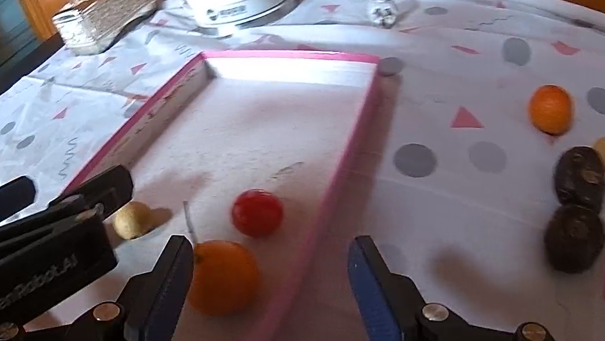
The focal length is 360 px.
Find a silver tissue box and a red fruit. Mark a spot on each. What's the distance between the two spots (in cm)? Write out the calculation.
Silver tissue box: pixel (107, 12), depth ≈ 55.7 cm
Red fruit: pixel (257, 212), depth ≈ 19.8 cm
Offset across the image ≈ 39.4 cm
Depth offset = 55.7 - 19.8 = 35.9 cm
Total distance = √(offset across the image² + depth offset²) = √(39.4² + 35.9²) = 53.3 cm
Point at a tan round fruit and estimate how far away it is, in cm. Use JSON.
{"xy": [131, 220], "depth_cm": 21.7}
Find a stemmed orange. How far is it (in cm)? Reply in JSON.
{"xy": [222, 284], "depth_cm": 16.0}
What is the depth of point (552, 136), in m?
0.215
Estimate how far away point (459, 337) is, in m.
0.063
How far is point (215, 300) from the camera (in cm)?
15.8
